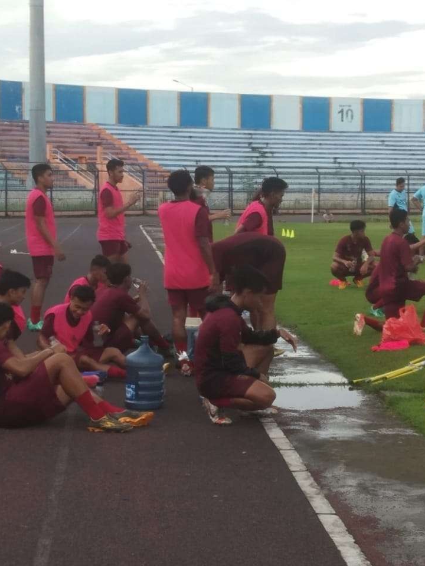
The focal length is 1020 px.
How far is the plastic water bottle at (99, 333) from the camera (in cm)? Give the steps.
Endpoints: (97, 321), (97, 346)
Physical size ≈ 24.9 cm
Size in the image = 346 - 321 = 25 px
Depth = focal length · physical size / size in the image = 1020 · 24.9 / 25 = 1015.9 cm
